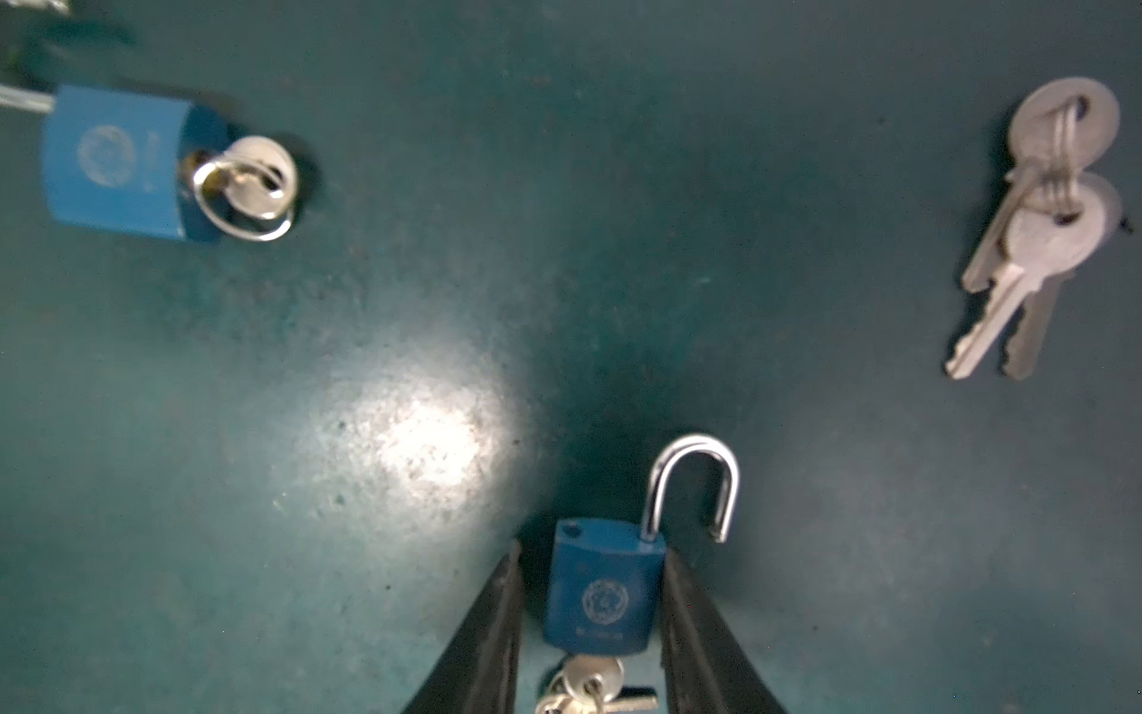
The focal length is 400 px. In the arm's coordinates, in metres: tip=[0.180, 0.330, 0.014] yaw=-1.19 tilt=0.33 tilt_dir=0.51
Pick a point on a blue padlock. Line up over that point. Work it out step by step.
Blue padlock: at (602, 590)
Going straight down, the gripper lands at: (588, 573)
Offset right in the image ≈ 0.003 m
Offset up in the image ≈ 0.003 m
Image right, in the arm's axes = (cos(yaw), sin(yaw)) = (cos(-1.19), sin(-1.19)) = (0.372, -0.928)
Image up, in the arm's axes = (-sin(yaw), cos(yaw)) = (0.928, 0.372)
Move = offset right * image right + offset up * image up = 0.003 * (0.372, -0.928) + 0.003 * (0.928, 0.372) = (0.004, -0.002) m
Target = tip + move = (0.180, 0.330) + (0.004, -0.002) = (0.184, 0.328) m
Length of the move = sqrt(0.004^2 + (-0.002)^2) = 0.004 m
Lined up before the move (within 0.02 m)? 0.004 < 0.02, so yes
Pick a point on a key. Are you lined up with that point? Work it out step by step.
Key: at (260, 179)
Going straight down, the gripper lands at: (588, 573)
Offset right in the image ≈ -0.066 m
Offset up in the image ≈ 0.083 m
Image right, in the arm's axes = (cos(yaw), sin(yaw)) = (cos(-1.19), sin(-1.19)) = (0.372, -0.928)
Image up, in the arm's axes = (-sin(yaw), cos(yaw)) = (0.928, 0.372)
Move = offset right * image right + offset up * image up = -0.066 * (0.372, -0.928) + 0.083 * (0.928, 0.372) = (0.052, 0.092) m
Target = tip + move = (0.180, 0.330) + (0.052, 0.092) = (0.232, 0.422) m
Length of the move = sqrt(0.052^2 + 0.092^2) = 0.106 m
Lined up (within 0.02 m)? 0.106 >= 0.02, so no
